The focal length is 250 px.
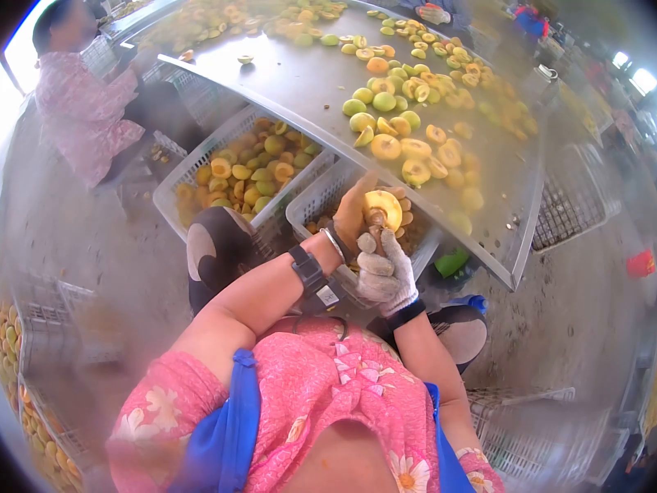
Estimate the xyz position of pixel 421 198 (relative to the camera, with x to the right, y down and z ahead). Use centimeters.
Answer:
(18.0, -9.3, 45.8)

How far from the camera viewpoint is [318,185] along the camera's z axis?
2.212ft

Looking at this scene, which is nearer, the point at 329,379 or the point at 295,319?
the point at 329,379

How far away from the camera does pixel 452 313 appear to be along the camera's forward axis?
0.449 metres

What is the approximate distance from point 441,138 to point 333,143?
298 mm

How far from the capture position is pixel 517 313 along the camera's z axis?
861 mm

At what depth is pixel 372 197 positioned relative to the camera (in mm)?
383

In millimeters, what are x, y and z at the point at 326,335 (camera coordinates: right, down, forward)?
(-3, 131, 353)

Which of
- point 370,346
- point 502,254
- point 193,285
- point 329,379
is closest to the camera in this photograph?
point 329,379

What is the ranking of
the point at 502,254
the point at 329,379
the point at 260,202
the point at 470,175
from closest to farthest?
the point at 329,379
the point at 502,254
the point at 470,175
the point at 260,202

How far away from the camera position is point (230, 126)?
0.737 m

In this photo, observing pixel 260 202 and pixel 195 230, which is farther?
pixel 260 202

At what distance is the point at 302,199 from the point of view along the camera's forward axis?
65.2 centimetres

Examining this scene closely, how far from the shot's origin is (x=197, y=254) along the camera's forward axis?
1.352 ft

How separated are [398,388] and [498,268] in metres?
0.331

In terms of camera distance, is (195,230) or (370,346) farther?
(195,230)

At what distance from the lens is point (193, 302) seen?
1.369ft

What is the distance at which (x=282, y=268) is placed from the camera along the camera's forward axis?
0.358 m

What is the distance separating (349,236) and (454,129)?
528 millimetres

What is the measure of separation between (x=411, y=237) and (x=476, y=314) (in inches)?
17.97

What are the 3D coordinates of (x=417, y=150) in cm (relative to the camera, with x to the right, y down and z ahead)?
(19.9, -21.7, 51.2)

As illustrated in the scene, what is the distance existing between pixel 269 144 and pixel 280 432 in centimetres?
76.7

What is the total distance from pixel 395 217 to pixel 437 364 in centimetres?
24.1
